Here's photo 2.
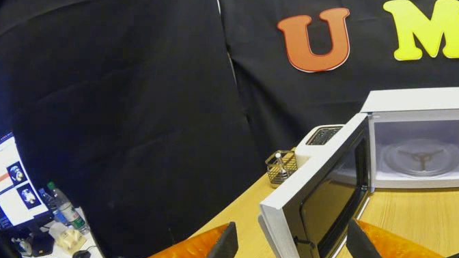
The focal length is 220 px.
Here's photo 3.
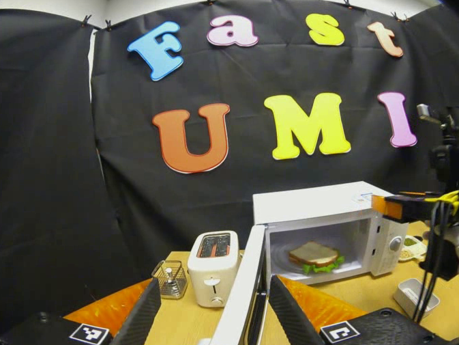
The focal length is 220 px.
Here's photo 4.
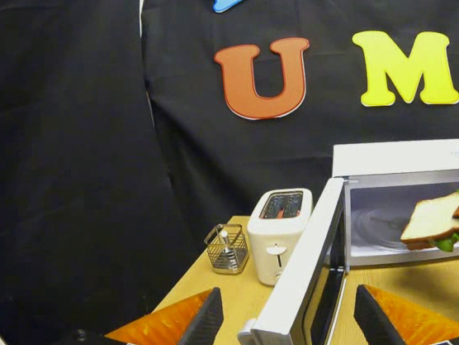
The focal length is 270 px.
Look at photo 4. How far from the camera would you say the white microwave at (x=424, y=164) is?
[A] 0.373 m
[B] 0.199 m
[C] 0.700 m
[A]

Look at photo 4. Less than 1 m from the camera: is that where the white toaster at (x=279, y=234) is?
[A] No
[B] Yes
[B]

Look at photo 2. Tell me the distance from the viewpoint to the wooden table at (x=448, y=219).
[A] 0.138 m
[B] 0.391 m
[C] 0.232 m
[C]

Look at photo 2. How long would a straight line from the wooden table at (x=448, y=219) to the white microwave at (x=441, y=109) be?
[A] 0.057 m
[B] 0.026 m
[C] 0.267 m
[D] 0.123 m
[C]

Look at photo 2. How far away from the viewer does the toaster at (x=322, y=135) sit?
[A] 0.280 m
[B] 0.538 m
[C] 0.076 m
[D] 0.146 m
[B]

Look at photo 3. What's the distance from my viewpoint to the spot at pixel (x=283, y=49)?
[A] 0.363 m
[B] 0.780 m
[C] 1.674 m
[B]

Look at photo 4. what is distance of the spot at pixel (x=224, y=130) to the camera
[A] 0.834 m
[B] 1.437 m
[A]

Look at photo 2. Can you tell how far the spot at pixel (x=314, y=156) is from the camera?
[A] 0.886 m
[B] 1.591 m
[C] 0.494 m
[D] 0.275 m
[D]

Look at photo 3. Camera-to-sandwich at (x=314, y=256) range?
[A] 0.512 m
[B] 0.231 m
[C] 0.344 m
[A]

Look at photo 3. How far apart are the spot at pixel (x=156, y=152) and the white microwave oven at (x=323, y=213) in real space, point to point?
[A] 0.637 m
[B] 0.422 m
[A]

